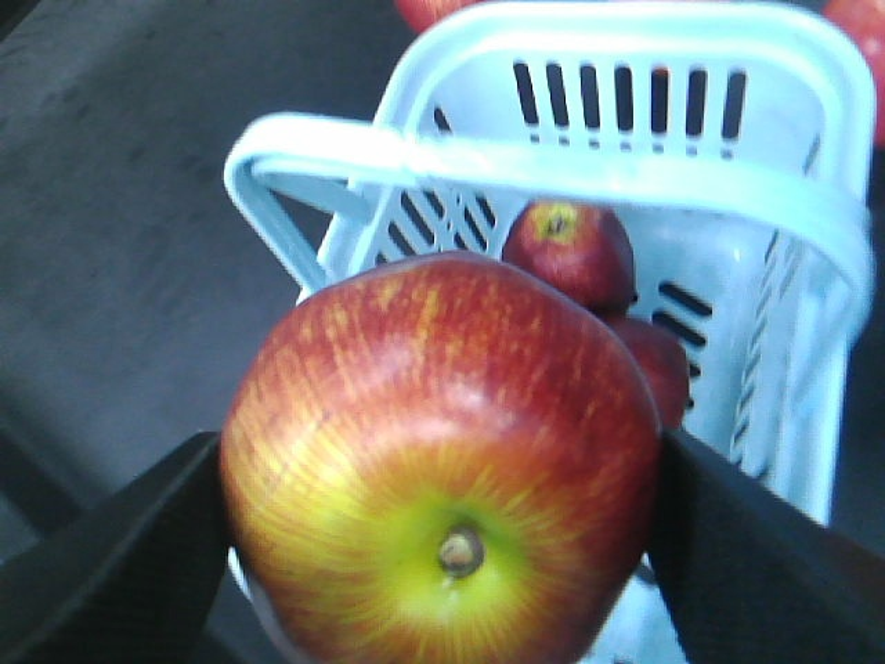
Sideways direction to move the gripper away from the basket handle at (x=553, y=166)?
left

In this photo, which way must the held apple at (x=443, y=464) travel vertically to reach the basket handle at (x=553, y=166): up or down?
up

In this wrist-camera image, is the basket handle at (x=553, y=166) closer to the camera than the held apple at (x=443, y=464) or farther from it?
farther

